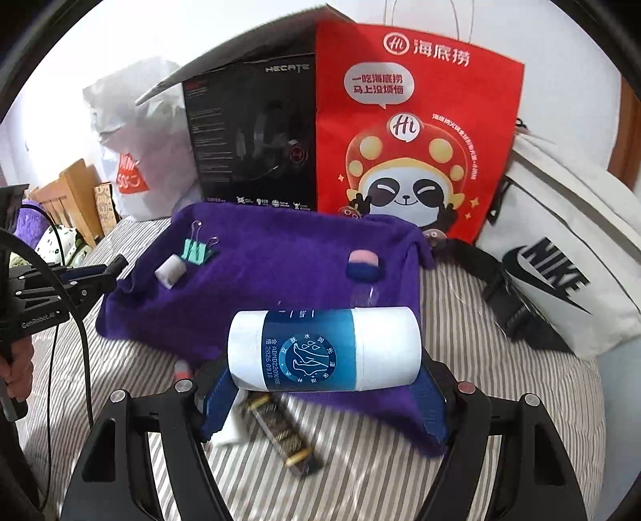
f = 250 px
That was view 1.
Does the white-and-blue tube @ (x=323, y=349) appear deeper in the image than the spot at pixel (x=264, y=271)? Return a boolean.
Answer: False
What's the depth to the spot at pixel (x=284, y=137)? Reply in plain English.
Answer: It's about 11 inches away.
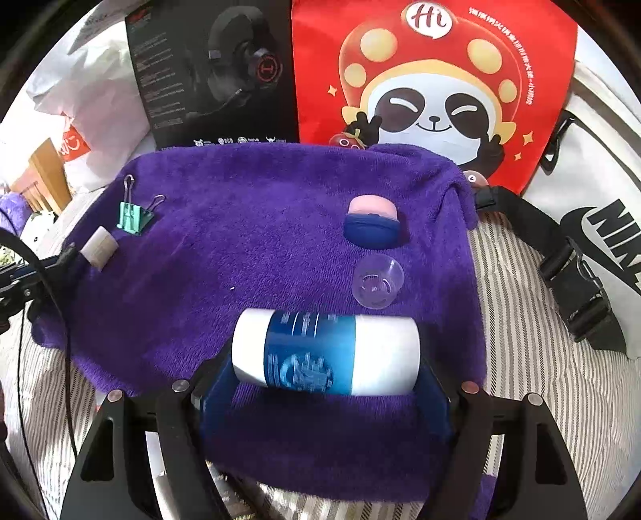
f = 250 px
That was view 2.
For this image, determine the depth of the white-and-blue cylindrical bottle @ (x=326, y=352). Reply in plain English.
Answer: Looks like 3 inches.
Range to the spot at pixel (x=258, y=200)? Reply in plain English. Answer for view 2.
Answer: 7 inches.
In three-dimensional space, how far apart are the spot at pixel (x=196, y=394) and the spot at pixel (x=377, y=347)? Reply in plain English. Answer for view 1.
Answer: Looks like 3 inches.
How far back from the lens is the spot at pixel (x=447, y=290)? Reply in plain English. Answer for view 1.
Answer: Maybe 11 inches.
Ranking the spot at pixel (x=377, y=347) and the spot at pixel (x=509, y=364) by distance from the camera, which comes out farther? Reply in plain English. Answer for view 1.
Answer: The spot at pixel (x=509, y=364).
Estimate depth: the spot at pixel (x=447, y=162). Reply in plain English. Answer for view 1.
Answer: 9 inches.
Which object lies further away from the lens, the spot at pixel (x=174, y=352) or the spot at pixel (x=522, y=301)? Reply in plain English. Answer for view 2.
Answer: The farther one is the spot at pixel (x=522, y=301).
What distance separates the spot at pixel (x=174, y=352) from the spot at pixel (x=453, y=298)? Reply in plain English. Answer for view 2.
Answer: My estimate is 6 inches.
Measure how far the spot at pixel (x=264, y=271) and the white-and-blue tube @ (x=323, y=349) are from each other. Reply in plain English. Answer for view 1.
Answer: Somewhere around 8 inches.
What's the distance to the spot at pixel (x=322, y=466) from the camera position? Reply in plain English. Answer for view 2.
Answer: Roughly 3 inches.
